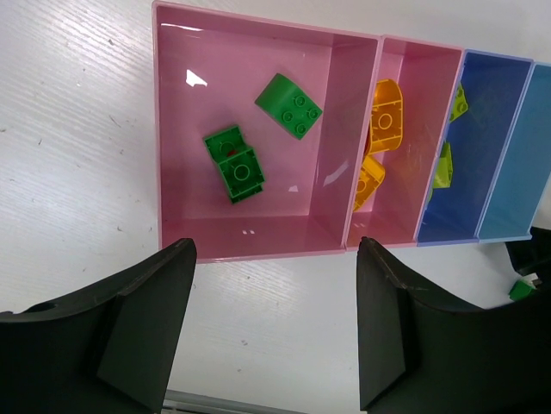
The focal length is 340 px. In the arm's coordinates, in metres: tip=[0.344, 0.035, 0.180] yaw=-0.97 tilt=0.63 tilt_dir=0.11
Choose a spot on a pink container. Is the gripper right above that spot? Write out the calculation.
Pink container: pixel (217, 58)
Spot straight below the gripper: (208, 169)
Error right in the image ≈ 0.011 m
Error up in the image ≈ 0.089 m
Image right, in the arm's axes = (cos(yaw), sin(yaw)) = (cos(-0.97), sin(-0.97)) = (0.565, -0.825)
Image up, in the arm's axes = (-sin(yaw), cos(yaw)) = (0.825, 0.565)
Move = error right · image right + error up · image up = 0.011 · (0.565, -0.825) + 0.089 · (0.825, 0.565) = (0.080, 0.041) m
Target = tip + move = (0.344, 0.035) + (0.080, 0.041) = (0.424, 0.076) m
Distance to move = √(0.080² + 0.041²) = 0.090 m
Lined up (within 0.02 m)? 0.090 ≥ 0.02, so no
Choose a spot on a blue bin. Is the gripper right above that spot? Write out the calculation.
Blue bin: pixel (494, 79)
Spot straight below the gripper: (208, 169)
Error right in the image ≈ 0.258 m
Error up in the image ≈ 0.076 m
Image right, in the arm's axes = (cos(yaw), sin(yaw)) = (cos(-0.97), sin(-0.97)) = (0.565, -0.825)
Image up, in the arm's axes = (-sin(yaw), cos(yaw)) = (0.825, 0.565)
Move = error right · image right + error up · image up = 0.258 · (0.565, -0.825) + 0.076 · (0.825, 0.565) = (0.208, -0.170) m
Target = tip + move = (0.344, 0.035) + (0.208, -0.170) = (0.552, -0.135) m
Distance to move = √(0.208² + (-0.170)²) = 0.269 m
Lined up (within 0.02 m)? 0.269 ≥ 0.02, so no
